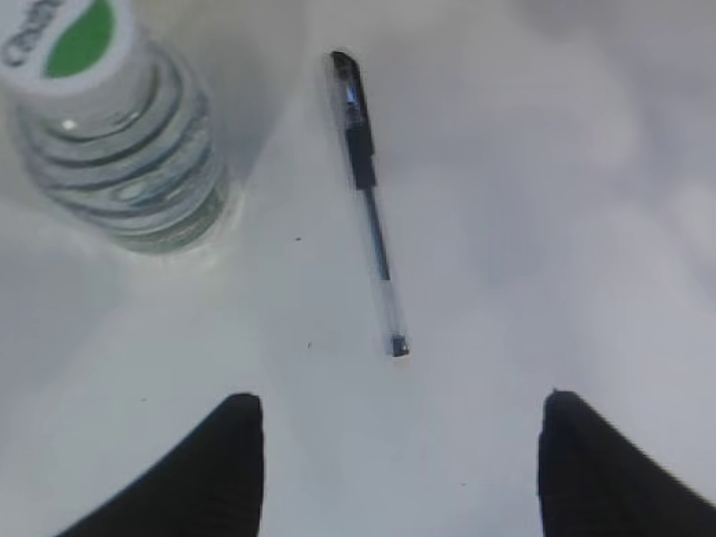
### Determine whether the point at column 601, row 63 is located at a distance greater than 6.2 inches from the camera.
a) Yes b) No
a

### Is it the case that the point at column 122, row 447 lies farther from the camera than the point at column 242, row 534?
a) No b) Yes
b

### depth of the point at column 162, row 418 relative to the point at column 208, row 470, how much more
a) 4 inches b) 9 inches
b

